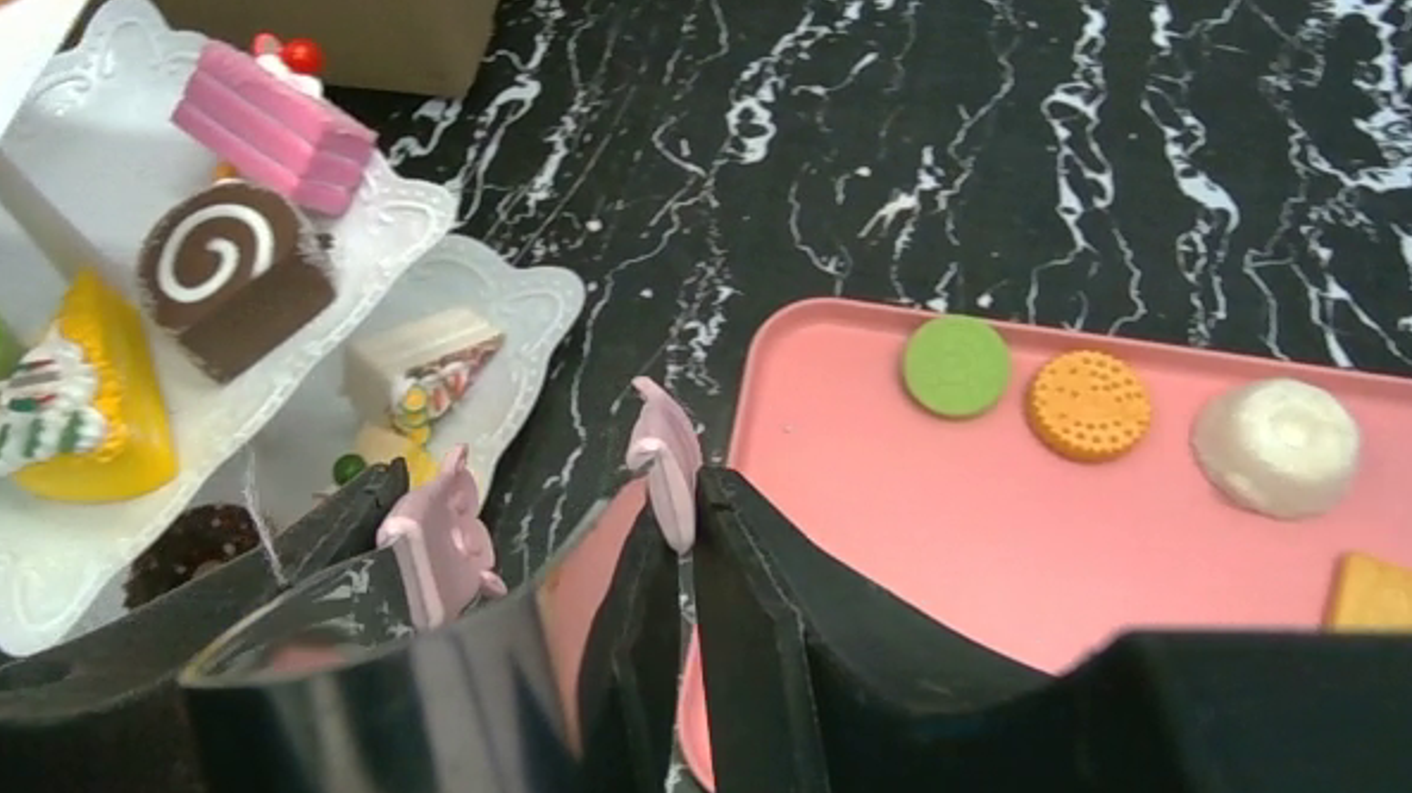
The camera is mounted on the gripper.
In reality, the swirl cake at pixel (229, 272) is 0.054 meters wide.
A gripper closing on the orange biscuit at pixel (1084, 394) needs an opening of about 0.050 meters.
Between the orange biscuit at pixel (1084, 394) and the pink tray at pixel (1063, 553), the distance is 0.068 meters.
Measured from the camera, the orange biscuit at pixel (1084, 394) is 0.429 meters away.
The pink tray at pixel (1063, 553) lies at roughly 0.410 meters from the camera.
